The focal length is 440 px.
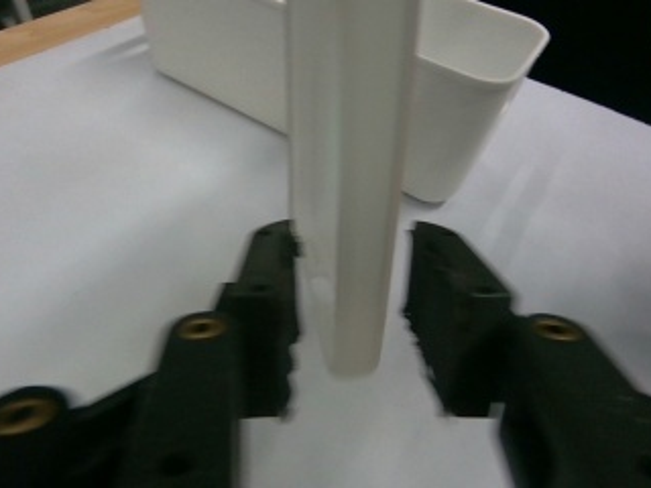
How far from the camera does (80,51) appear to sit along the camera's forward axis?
1.206 feet

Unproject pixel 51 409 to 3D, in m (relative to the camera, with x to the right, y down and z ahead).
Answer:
(-0.035, 0.021, 0.055)

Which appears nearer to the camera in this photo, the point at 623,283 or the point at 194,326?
the point at 194,326

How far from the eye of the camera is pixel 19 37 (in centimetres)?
40.7

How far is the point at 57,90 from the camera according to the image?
329mm

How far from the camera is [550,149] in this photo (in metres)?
0.36

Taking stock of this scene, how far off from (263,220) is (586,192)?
0.781 feet

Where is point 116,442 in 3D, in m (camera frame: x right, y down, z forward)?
(-0.029, 0.028, 0.061)

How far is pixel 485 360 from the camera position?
3.13 inches

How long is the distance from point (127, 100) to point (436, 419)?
1.000ft

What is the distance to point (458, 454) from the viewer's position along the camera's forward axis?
194 mm

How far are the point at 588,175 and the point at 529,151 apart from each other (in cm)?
4.6

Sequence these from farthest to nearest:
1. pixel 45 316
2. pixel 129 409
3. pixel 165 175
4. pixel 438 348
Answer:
pixel 165 175, pixel 45 316, pixel 438 348, pixel 129 409

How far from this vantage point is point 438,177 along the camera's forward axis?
0.896 ft

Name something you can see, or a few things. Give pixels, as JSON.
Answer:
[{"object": "case", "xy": [348, 194]}]

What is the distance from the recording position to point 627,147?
0.38 metres

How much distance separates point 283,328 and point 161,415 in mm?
30

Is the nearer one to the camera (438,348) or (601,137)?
(438,348)
